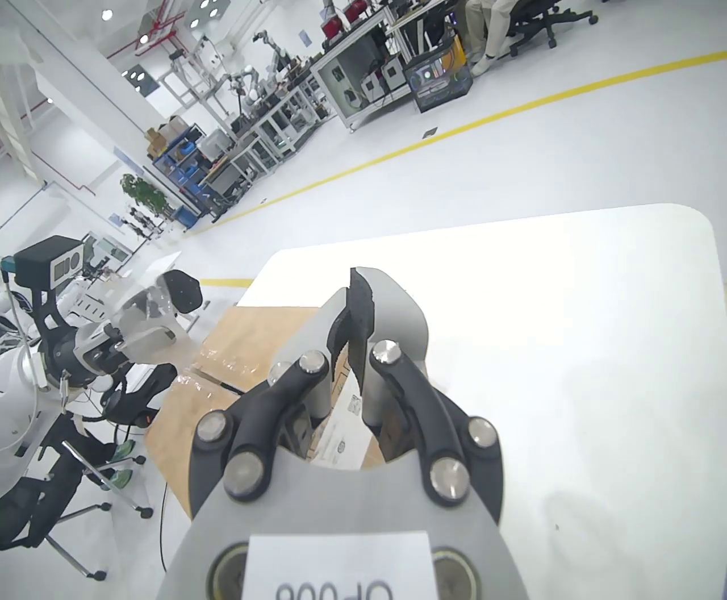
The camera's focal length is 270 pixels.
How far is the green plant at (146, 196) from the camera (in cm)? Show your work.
Actual size: about 108.5 cm
Edges: (121, 179), (171, 212)
Size in the image = sqrt((171 - 121)^2 + (212 - 179)^2) = 60 px
Depth = focal length * actual size / size in the image = 270 * 108.5 / 60 = 488.2 cm
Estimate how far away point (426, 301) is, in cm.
44.4
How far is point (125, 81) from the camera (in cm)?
451.1
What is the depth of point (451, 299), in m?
0.417
